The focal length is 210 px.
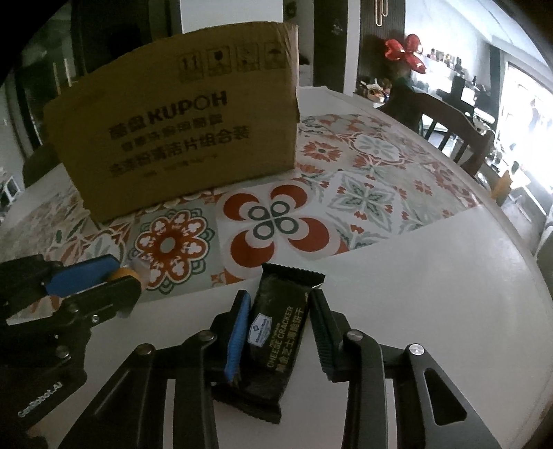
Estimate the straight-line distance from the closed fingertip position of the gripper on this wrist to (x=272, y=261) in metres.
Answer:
0.028

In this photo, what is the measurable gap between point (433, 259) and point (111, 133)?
0.929ft

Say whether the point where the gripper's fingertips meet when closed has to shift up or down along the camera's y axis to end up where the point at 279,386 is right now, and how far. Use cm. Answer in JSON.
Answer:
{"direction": "down", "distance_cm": 3.6}

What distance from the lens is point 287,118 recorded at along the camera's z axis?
0.533 feet

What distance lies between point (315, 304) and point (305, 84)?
11.875 feet

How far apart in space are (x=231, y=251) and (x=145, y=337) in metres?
0.089

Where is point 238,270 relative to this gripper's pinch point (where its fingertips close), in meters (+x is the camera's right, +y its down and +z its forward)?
(-0.029, -0.014, 0.013)

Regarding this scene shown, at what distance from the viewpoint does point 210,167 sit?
179 mm

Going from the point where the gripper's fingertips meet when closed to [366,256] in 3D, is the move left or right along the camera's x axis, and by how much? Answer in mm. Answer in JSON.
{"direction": "right", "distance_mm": 62}

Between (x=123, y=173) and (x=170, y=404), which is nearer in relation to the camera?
(x=170, y=404)

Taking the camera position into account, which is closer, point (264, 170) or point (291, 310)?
point (291, 310)

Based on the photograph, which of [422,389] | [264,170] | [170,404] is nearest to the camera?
[422,389]

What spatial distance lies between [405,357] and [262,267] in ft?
0.309

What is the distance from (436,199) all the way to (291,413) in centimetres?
24.3

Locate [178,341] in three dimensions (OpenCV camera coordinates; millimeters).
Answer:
(-63, 64, 110)

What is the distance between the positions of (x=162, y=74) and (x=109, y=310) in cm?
15.4

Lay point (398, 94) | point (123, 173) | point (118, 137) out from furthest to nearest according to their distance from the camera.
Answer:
point (398, 94) > point (123, 173) > point (118, 137)

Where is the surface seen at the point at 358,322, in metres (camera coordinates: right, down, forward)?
(0.048, 0.051, 0.117)

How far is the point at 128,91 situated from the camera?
0.098 meters

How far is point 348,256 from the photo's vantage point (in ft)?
0.487

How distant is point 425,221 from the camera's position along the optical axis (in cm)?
16.9

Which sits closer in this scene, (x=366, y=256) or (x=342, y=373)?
(x=342, y=373)

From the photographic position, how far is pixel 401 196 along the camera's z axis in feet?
0.632

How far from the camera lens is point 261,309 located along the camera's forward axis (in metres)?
0.109

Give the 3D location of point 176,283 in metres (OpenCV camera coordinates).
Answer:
(-0.074, 0.032, 0.136)

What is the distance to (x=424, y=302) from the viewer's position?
0.121m

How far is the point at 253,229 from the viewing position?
16.6cm
